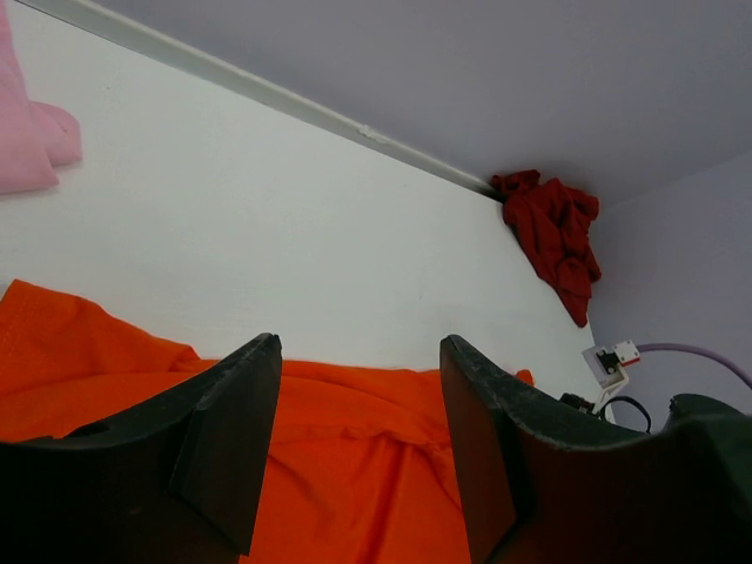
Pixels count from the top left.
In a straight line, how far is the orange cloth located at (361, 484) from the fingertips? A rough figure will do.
12 in
